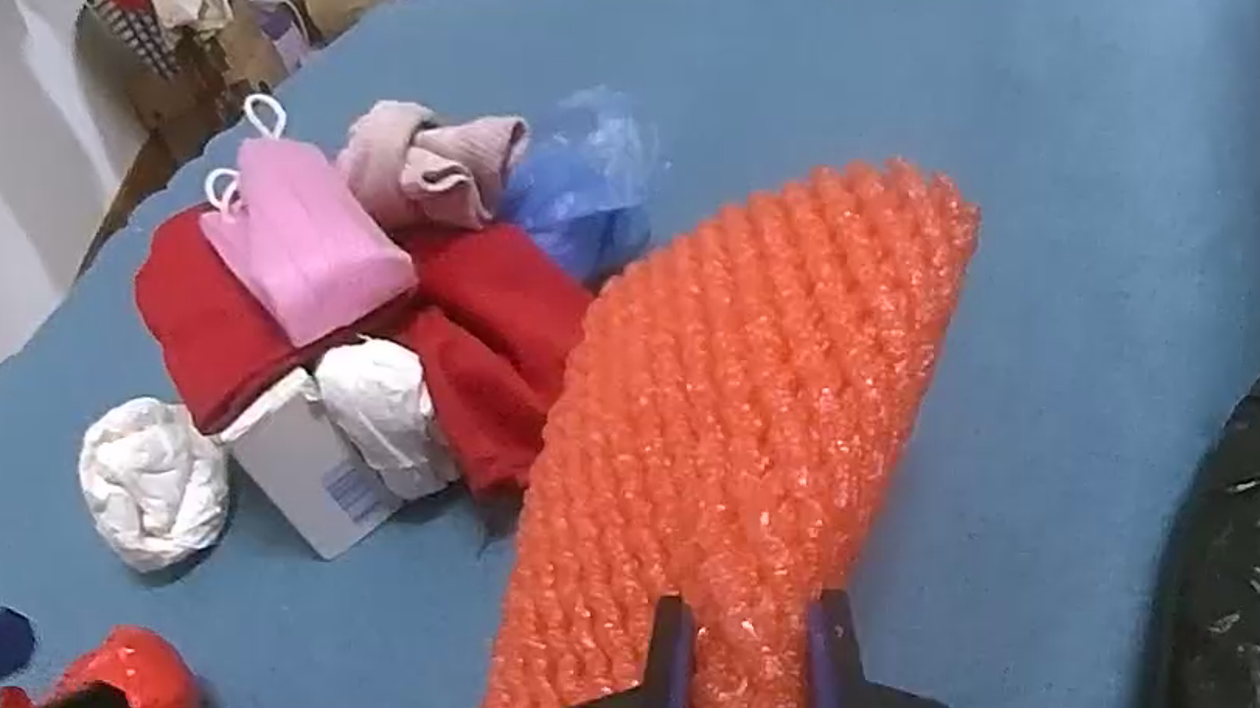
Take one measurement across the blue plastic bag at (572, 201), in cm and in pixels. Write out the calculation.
Real size ≈ 4.7 cm
Opposite edges: (537, 244), (639, 124)
Apparent size = sqrt((639 - 537)^2 + (244 - 124)^2) = 157 px
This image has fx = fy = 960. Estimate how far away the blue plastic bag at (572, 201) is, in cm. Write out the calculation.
Distance = focal length * real size / apparent size = 960 * 4.7 / 157 = 28.7 cm
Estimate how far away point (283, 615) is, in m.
0.252
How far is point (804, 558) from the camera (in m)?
0.125
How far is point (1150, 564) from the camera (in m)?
0.201
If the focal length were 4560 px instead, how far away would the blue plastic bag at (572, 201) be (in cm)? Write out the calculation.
Distance = focal length * real size / apparent size = 4560 * 4.7 / 157 = 136.5 cm
